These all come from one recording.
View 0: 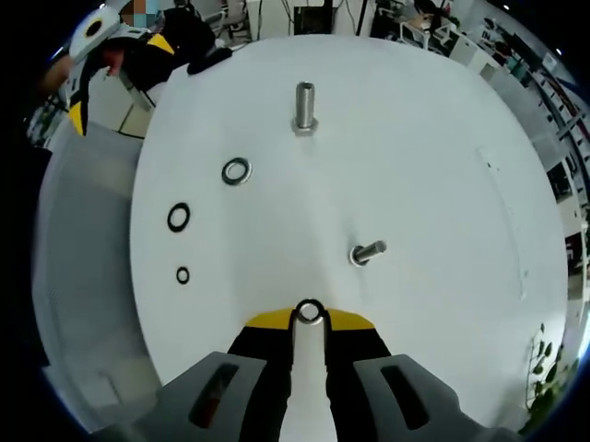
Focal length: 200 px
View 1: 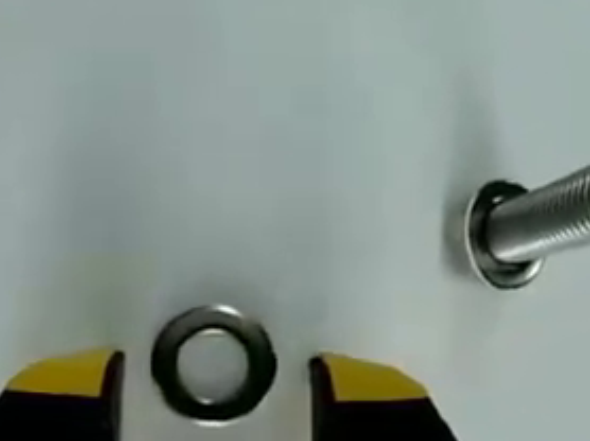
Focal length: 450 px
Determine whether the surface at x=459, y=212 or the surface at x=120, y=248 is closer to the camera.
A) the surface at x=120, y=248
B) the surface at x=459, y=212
A
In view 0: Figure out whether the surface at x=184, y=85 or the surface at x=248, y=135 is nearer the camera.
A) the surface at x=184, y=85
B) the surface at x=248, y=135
B
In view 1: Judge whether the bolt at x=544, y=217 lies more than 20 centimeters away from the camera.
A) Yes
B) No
B
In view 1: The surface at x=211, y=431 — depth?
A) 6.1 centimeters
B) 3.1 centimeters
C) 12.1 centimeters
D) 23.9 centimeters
C
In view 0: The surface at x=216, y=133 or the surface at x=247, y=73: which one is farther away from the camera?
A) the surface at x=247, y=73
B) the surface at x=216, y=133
A
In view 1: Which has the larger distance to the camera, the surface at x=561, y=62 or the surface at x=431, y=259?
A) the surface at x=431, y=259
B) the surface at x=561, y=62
B
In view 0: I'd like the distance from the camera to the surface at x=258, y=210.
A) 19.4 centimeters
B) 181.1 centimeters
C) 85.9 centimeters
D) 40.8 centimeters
A
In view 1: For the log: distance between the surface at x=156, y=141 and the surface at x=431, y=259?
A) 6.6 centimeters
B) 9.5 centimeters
B
